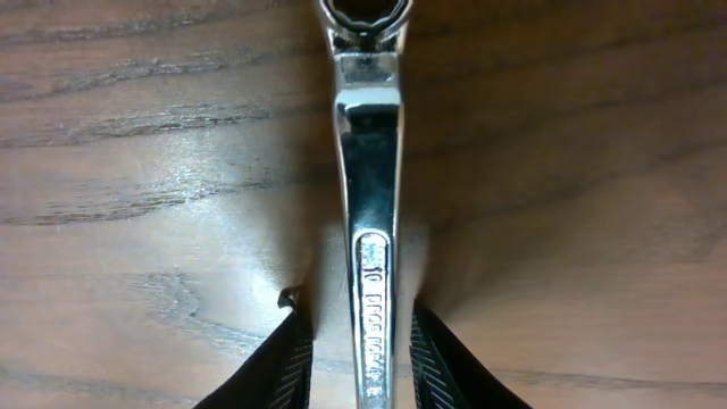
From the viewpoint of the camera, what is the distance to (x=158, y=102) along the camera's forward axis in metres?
0.07

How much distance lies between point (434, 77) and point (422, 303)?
5.5cm

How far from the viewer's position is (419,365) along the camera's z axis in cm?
9.2

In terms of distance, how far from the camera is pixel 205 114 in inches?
2.72

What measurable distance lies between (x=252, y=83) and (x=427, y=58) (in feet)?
0.10

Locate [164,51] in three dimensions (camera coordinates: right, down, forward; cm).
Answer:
(-3.4, -2.6, 6.4)

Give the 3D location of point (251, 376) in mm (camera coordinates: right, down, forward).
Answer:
(-18, 29, 62)

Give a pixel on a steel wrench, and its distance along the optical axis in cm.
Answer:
[369, 170], 6.7 cm

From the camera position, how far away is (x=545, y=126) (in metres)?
0.07

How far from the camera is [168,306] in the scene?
92mm

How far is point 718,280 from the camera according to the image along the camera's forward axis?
0.09 metres

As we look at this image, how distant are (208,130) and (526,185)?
0.07 m

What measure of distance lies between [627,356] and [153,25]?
14.0cm

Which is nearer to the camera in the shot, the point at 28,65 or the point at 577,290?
the point at 28,65

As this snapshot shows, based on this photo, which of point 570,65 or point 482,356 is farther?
point 482,356

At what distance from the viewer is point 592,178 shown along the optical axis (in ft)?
0.25

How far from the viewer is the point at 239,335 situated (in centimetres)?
9.8
